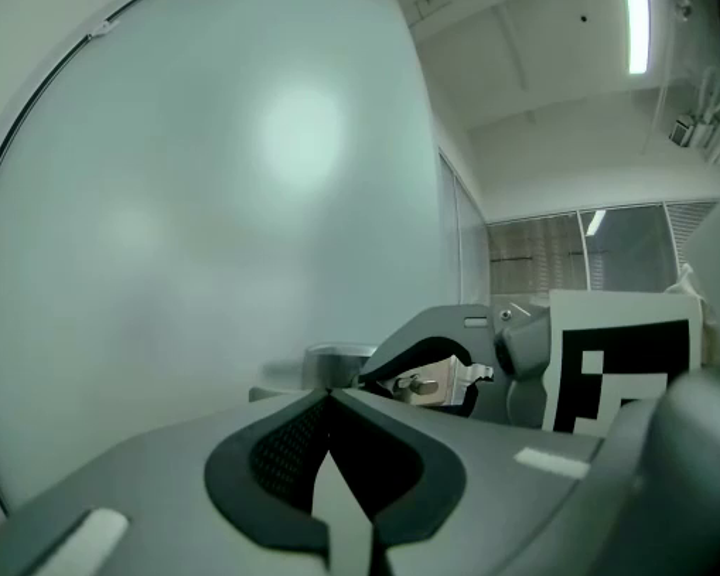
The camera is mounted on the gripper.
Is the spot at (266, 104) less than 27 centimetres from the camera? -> no
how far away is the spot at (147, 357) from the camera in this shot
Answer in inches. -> roughly 11.2 inches
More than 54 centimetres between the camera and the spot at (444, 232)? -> yes
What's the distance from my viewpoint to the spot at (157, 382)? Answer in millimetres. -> roughly 292 millimetres
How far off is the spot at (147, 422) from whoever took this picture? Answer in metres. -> roughly 0.264 metres
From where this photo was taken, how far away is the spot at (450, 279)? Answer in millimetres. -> roughly 1374 millimetres
